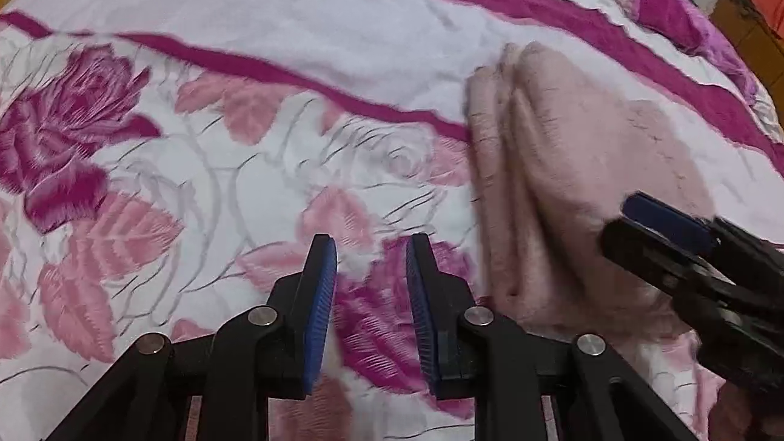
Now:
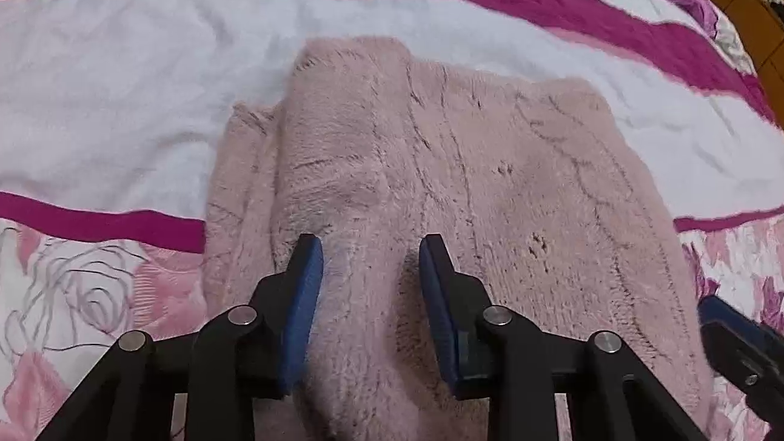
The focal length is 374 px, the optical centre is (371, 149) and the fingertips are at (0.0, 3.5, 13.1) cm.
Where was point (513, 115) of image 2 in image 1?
[619, 112]
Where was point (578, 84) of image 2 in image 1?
[653, 106]
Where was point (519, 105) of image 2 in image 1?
[621, 107]
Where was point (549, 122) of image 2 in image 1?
[638, 118]
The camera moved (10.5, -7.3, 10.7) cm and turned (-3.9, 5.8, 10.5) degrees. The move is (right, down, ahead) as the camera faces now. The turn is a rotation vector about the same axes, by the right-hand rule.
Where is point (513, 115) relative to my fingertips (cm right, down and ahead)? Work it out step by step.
Match in image 1: (619, 112)
Lens distortion: too large to triangulate
Depth by eye ~ 17.7 cm
Right of the camera ~ 7.1 cm
Down from the camera ~ -1.7 cm
Offset = (right, down, depth) - fingertips = (7.1, -1.7, 17.7) - (0.0, 3.5, 13.1) = (7.1, -5.2, 4.6) cm
Between the fingers? no
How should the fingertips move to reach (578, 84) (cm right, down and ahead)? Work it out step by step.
Match in image 1: (653, 106)
Lens distortion: too large to triangulate
Depth by eye ~ 20.2 cm
Right of the camera ~ 12.7 cm
Down from the camera ~ -4.0 cm
Offset = (right, down, depth) - fingertips = (12.7, -4.0, 20.2) - (0.0, 3.5, 13.1) = (12.7, -7.5, 7.1) cm
Between the fingers? no
